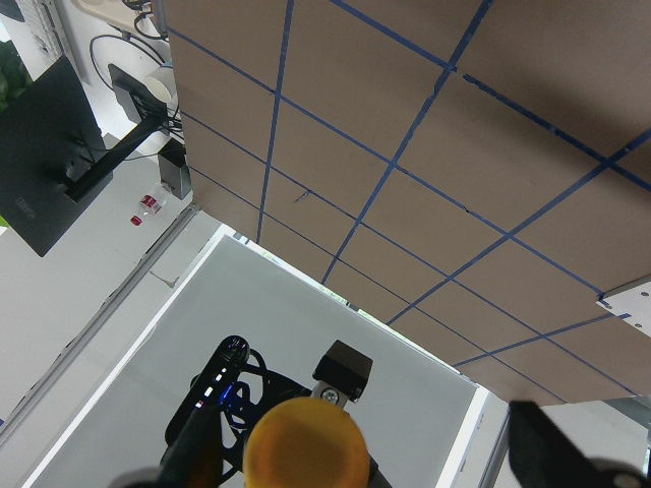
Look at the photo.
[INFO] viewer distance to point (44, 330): 2.35 m.
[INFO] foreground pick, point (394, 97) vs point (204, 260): Point (394, 97).
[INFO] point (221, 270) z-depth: 2.39 m.
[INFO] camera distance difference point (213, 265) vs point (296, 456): 2.24 m.
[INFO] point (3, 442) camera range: 1.16 m.
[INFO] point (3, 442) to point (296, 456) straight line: 1.34 m.
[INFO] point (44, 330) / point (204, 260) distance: 0.86 m.
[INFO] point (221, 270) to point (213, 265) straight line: 0.05 m.
